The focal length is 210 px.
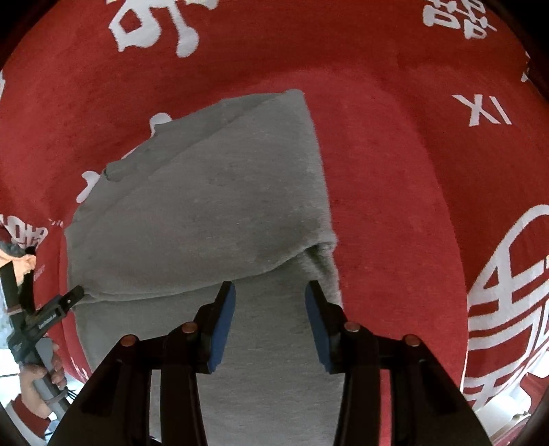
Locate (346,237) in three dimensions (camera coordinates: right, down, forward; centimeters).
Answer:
(5.6, 0.2, 16.0)

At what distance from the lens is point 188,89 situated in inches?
7.98

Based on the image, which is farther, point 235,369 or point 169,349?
point 235,369

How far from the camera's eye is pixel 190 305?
16.4 centimetres

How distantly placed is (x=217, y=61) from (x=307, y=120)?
13.5cm

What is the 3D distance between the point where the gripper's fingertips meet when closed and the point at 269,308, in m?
0.025

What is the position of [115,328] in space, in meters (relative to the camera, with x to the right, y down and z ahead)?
(-0.183, 0.109, 0.178)

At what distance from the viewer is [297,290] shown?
0.477ft

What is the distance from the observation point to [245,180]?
0.536 feet

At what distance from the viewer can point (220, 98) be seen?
0.222m

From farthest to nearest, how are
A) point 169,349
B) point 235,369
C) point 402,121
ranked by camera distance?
point 402,121 → point 235,369 → point 169,349

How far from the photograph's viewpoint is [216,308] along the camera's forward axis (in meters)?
0.093

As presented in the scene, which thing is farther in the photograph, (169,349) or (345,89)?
(345,89)

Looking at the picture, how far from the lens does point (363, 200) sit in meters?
0.165

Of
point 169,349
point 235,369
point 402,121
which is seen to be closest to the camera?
point 169,349

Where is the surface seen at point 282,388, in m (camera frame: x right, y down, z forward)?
(0.006, 0.114, 0.128)

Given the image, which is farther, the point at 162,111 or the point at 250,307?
the point at 162,111

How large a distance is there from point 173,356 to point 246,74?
27.4 centimetres

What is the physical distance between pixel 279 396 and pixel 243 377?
3.1 centimetres

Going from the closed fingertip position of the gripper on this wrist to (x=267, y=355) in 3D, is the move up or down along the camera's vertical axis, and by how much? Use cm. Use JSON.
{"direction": "down", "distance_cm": 5.1}

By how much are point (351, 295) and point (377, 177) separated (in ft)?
0.338

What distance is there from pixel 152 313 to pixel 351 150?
0.793ft

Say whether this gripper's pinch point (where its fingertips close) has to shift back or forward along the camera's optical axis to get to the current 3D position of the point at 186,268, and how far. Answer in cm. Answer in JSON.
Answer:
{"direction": "forward", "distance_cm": 3.2}

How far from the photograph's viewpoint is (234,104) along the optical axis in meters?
0.193

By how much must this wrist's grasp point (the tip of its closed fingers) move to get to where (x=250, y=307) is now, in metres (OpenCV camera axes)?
(-0.019, 0.018, 0.022)

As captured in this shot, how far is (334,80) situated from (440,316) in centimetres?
27.3

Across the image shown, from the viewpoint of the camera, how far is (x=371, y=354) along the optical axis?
2.40 inches
